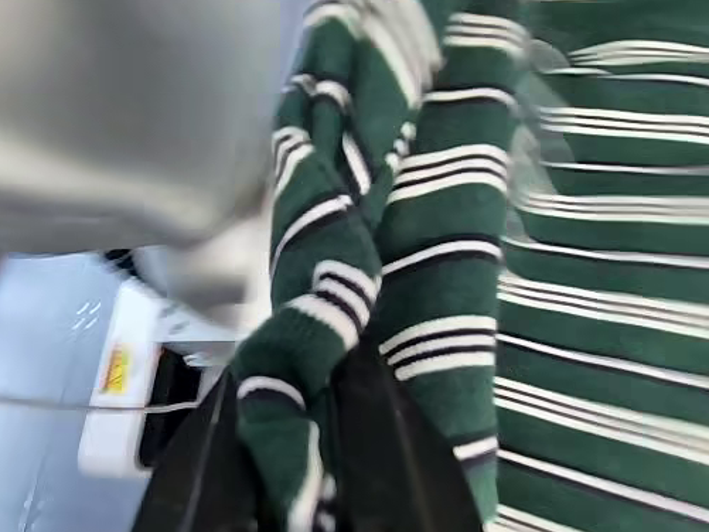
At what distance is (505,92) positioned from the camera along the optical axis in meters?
0.108

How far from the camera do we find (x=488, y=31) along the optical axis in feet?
0.358

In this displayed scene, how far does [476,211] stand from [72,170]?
0.541ft

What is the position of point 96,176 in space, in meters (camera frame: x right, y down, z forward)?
(-0.111, -0.039, 0.179)

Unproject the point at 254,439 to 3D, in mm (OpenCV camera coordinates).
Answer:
(-15, 26, 62)

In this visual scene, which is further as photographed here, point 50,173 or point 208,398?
point 50,173

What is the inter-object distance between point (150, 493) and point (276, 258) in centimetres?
4.3

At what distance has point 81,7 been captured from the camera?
15.9 cm

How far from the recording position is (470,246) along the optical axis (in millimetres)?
96

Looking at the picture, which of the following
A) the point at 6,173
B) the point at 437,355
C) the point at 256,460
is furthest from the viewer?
the point at 6,173

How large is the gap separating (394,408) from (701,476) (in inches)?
6.89

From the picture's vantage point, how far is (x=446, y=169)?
0.101m

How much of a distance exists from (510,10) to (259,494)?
12.2cm

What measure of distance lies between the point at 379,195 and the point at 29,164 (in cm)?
15.2

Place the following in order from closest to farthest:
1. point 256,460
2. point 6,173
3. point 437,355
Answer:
point 256,460 < point 437,355 < point 6,173

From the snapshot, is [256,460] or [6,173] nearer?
[256,460]

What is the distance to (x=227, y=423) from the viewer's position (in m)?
0.063

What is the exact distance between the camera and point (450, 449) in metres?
0.065

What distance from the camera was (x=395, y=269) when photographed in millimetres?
94

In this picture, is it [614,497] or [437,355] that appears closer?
[437,355]

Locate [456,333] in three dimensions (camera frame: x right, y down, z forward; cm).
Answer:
(2.1, 1.4, 9.0)

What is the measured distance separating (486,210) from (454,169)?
0.038ft

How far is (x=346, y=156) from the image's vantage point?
0.089m
